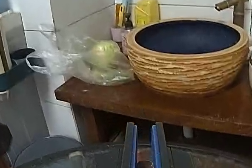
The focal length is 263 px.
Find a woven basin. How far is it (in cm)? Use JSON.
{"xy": [188, 64], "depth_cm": 66.3}
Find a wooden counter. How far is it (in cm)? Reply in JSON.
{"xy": [185, 111], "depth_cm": 69.5}
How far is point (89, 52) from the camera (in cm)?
86.6
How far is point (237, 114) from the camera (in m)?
0.656
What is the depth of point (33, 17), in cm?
85.1
